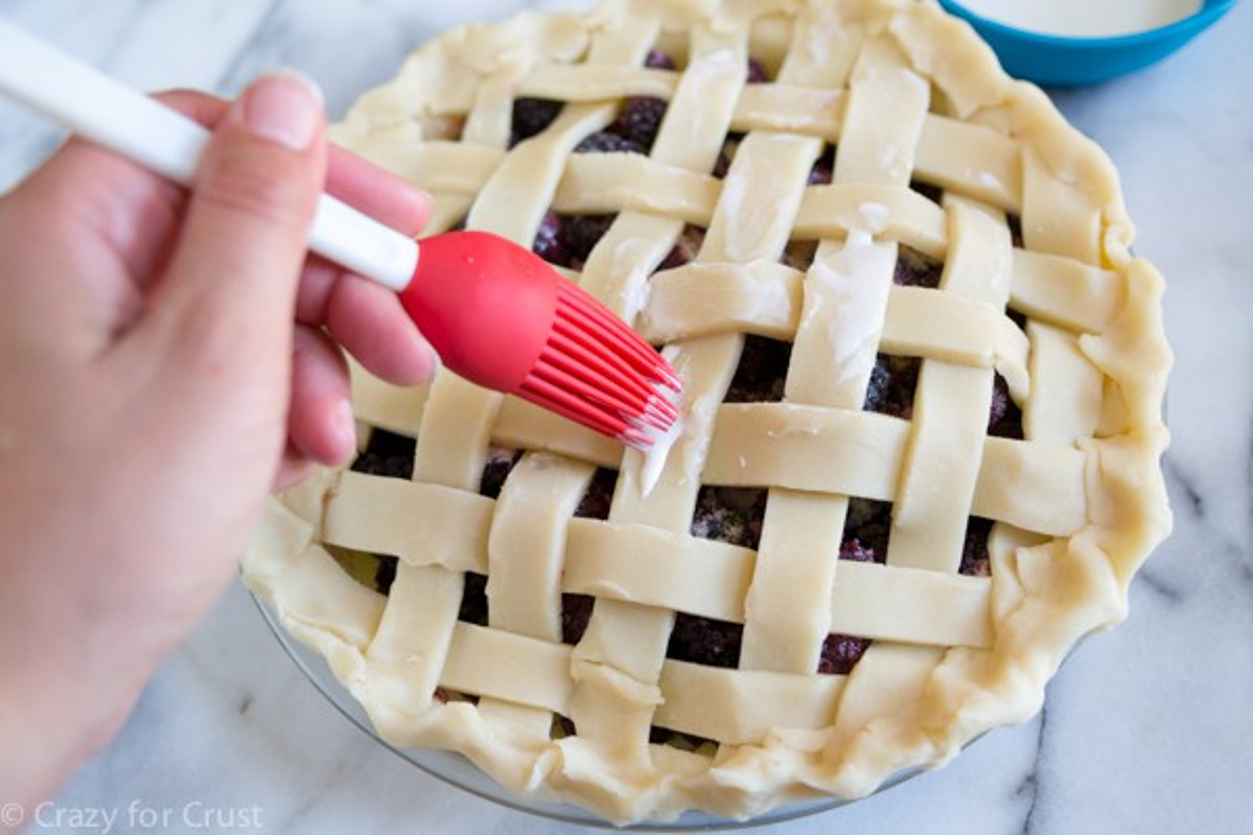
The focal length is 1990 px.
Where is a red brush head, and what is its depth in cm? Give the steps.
Pixel: (537, 337)
Edges: (418, 261), (673, 420)
Size in pixels = √((673 − 418)² + (420 − 261)²) = 301 px
Physical size ≈ 6.8 cm
Depth = focal length × physical size / size in pixels = 1990 × 6.8 / 301 = 45.0 cm
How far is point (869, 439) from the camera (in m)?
0.477
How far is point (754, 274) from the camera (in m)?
0.499
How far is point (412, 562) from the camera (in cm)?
49.3
